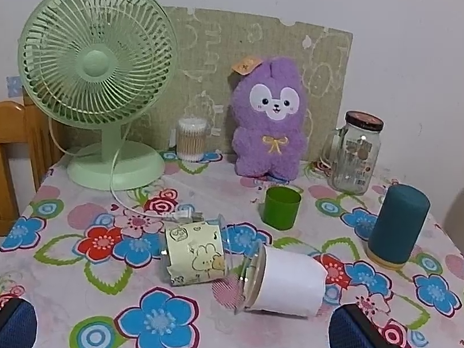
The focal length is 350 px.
- Sweeping the mint-green desk fan farther from the purple plush bunny: fingers go on which side of the mint-green desk fan, right or left, in the camera view?
- right
- If we keep only the pixel columns to the left of the green cup's center, is the mint-green desk fan's center kept?
- yes
